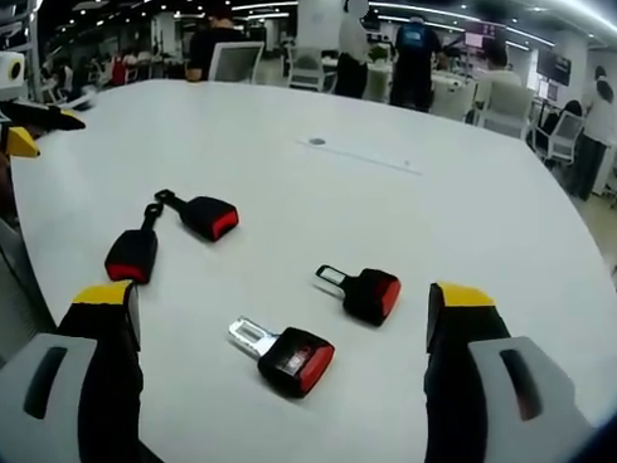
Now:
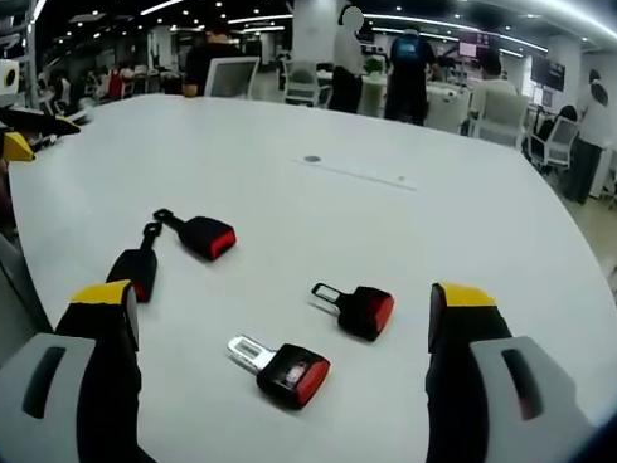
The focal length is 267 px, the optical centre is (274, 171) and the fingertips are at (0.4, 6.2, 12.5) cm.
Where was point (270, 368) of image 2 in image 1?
[272, 353]
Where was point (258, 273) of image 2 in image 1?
[261, 254]
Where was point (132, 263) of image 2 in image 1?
[132, 243]
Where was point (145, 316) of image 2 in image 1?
[144, 298]
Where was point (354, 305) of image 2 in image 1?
[360, 288]
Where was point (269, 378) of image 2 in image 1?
[271, 363]
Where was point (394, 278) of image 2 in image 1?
[400, 262]
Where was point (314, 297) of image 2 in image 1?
[318, 279]
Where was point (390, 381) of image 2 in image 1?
[396, 368]
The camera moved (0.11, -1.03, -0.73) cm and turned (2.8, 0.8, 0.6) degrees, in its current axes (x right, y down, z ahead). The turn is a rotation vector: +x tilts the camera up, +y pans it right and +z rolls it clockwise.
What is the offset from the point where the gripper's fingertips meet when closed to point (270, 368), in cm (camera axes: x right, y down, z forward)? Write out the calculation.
Match in image 1: (272, 353)
Lens distortion: too large to triangulate
Depth ~ 16.8 cm
Right of the camera ~ -0.3 cm
Down from the camera ~ 15.5 cm
Offset = (right, down, depth) - fingertips = (-0.3, 15.5, 16.8) - (0.4, 6.2, 12.5) = (-0.7, 9.3, 4.3) cm
If I closed now, would that point be between the fingertips? no
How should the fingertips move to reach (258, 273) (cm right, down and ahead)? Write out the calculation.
Match in image 1: (261, 254)
Lens distortion: small
With the camera's turn undone = (261, 254) rotated by (-2.8, -0.8, -0.6) degrees = (258, 269)
Disparity in y = 269 - 273 = -4 px, too small to triangulate
Depth ~ 30.2 cm
Right of the camera ~ -1.8 cm
Down from the camera ~ 12.2 cm
Offset = (right, down, depth) - fingertips = (-1.8, 12.2, 30.2) - (0.4, 6.2, 12.5) = (-2.2, 6.0, 17.7) cm
If I closed now, would that point be between the fingertips? no
